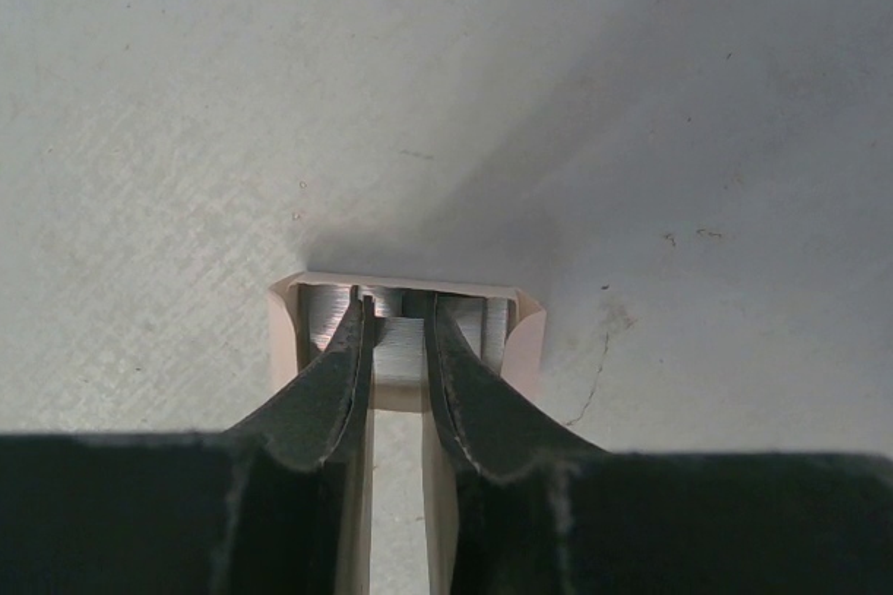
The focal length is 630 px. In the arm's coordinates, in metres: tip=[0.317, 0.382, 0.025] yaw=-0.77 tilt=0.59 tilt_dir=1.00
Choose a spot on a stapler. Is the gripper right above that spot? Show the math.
Stapler: at (525, 332)
Spot straight below the gripper: (406, 296)
Offset right in the picture ≈ 0.029 m
Offset up in the picture ≈ -0.004 m
Picture right, in the arm's axes = (cos(yaw), sin(yaw)) = (cos(-0.77), sin(-0.77)) = (0.718, -0.696)
Picture up, in the arm's axes = (-sin(yaw), cos(yaw)) = (0.696, 0.718)
Move = offset right * picture right + offset up * picture up = 0.029 * (0.718, -0.696) + (-0.004) * (0.696, 0.718) = (0.018, -0.023) m
Goal = tip + move = (0.317, 0.382) + (0.018, -0.023) = (0.335, 0.359) m
Distance to move = sqrt(0.018^2 + (-0.023)^2) = 0.029 m
Lined up (within 0.02 m)? 0.029 >= 0.02, so no
